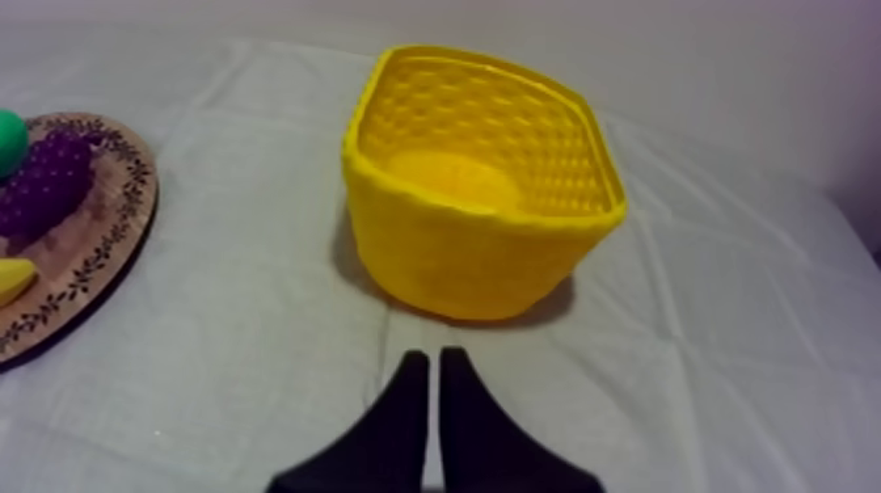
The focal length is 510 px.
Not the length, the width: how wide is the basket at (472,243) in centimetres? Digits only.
16.3
